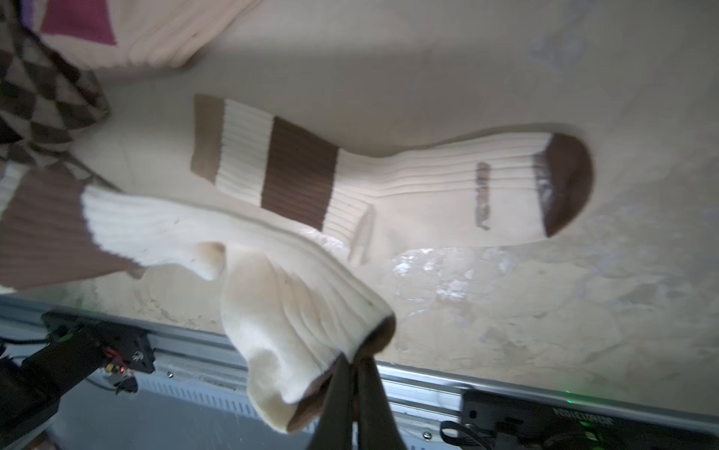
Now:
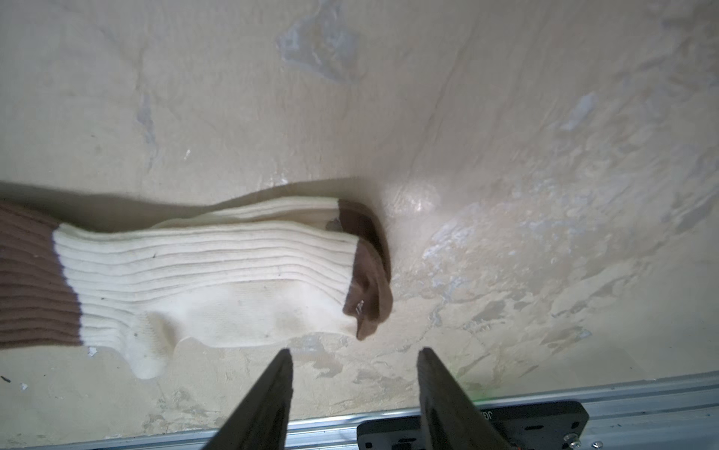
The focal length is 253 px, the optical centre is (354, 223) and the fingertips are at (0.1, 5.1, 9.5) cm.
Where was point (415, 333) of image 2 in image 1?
[555, 300]
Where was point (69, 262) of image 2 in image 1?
[337, 170]
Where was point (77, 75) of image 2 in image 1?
[389, 58]
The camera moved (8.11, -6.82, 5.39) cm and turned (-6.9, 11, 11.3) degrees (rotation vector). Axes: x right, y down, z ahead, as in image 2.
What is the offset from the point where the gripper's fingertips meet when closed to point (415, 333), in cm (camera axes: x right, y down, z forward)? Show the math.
Same point in image 1: (555, 300)
Lens distortion: small
Without the rotation = (555, 300) rotated by (6.9, -11, -11.3) degrees = (489, 230)
Disparity in y = 230 - 333 = -103 px
Pixels from centre = 230 - 223 = 7 px
Depth = (focal length × move down - pixels from centre × move ahead) / disparity = (253 × (-6.82) - 7 × 5.39) / (-103) = (-1725.46 - 37.73) / (-103) = -1763.19 / (-103) = 17.1 cm
Right of the camera ≈ 4.1 cm
Down from the camera ≈ 7.0 cm
From the fingertips = (right, down, depth) - fingertips = (4.1, 7.0, 17.1) - (0.1, 5.1, 9.5) = (4.0, 1.9, 7.6) cm
Between the fingers? no
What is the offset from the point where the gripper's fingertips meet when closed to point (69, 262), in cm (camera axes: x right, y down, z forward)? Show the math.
Same point in image 1: (337, 170)
Lens distortion: small
Without the rotation = (337, 170) rotated by (6.9, -11, -11.3) degrees = (272, 144)
Disparity in x = 272 - 69 = 203 px
Pixels from centre = 272 - 354 = -82 px
Depth = (focal length × move right - pixels from centre × move ahead) / disparity = (253 × 8.11 - (-82) × 5.39) / 203 = (2051.83 - (-441.98)) / 203 = 2493.81 / 203 = 12.3 cm
Right of the camera ≈ -14.0 cm
Down from the camera ≈ 1.8 cm
From the fingertips = (right, down, depth) - fingertips = (-14.0, 1.8, 12.3) - (0.1, 5.1, 9.5) = (-14.1, -3.3, 2.8) cm
Between the fingers? no
